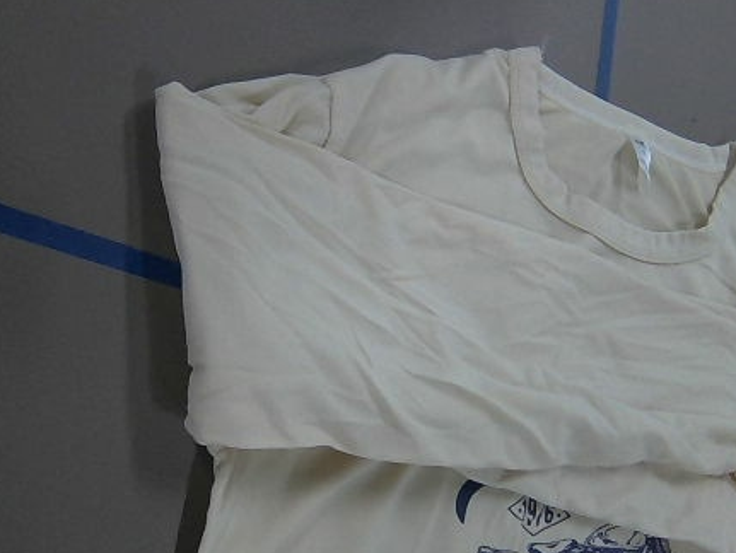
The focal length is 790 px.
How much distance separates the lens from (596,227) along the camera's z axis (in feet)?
1.397

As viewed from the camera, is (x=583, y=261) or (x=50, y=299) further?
(x=583, y=261)

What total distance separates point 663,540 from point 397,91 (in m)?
0.266

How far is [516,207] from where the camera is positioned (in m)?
0.401

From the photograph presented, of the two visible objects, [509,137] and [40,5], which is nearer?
[40,5]

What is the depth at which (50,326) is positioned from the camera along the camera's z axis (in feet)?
0.903

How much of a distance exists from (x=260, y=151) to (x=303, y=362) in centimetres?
8.8

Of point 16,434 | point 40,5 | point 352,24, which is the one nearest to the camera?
point 16,434

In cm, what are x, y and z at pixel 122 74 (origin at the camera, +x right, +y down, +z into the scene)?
(-9.5, -7.9, 30.8)

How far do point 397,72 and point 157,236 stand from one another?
13.9 centimetres

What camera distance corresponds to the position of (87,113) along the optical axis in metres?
0.298

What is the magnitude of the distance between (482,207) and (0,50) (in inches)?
8.69

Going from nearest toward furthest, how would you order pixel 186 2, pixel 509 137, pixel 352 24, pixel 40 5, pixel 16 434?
pixel 16 434 < pixel 40 5 < pixel 186 2 < pixel 352 24 < pixel 509 137

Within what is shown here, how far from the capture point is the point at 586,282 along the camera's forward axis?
0.412 meters

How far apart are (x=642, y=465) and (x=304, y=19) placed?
27.4 centimetres

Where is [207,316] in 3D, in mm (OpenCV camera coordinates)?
(-58, 14, 283)

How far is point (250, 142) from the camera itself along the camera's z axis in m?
0.318

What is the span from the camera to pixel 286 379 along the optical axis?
0.953ft

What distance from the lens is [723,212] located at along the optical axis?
48.5cm

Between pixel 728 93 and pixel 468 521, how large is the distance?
32.7cm

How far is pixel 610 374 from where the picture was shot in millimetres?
412

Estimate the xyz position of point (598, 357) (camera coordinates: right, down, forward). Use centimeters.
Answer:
(11.7, 4.1, 41.0)

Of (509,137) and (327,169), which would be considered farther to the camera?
(509,137)
